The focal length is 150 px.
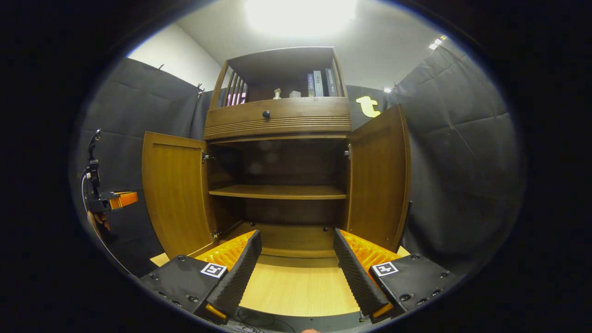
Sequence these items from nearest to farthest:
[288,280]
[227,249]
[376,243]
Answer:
[227,249]
[376,243]
[288,280]

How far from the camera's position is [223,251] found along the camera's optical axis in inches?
3.62

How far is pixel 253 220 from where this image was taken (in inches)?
37.29

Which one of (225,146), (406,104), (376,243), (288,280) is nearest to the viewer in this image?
(376,243)

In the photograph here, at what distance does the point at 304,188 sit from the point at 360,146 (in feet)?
1.199

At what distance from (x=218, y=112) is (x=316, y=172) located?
0.645 m

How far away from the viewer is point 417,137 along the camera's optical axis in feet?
2.579

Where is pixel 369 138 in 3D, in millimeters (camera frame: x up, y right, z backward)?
(84, 172, -317)

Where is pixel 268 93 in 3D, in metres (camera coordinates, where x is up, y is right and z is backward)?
(0.600, -0.201, -0.892)

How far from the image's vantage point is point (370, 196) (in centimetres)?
31.9

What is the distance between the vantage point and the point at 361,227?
354 mm

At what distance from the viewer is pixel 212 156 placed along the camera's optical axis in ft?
1.883

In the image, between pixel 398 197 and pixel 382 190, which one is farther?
pixel 382 190

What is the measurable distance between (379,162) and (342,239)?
0.225 metres

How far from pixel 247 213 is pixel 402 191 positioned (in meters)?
0.955

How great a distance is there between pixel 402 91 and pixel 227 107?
1372 mm

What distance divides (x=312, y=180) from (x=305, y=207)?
208mm

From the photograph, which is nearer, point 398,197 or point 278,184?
point 398,197

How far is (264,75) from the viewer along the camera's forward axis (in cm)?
77.3

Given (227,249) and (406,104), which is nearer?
(227,249)

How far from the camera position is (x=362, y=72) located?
125.2cm

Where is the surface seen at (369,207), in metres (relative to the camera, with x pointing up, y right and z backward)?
(-0.103, 0.176, -0.320)

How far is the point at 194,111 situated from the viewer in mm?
1126
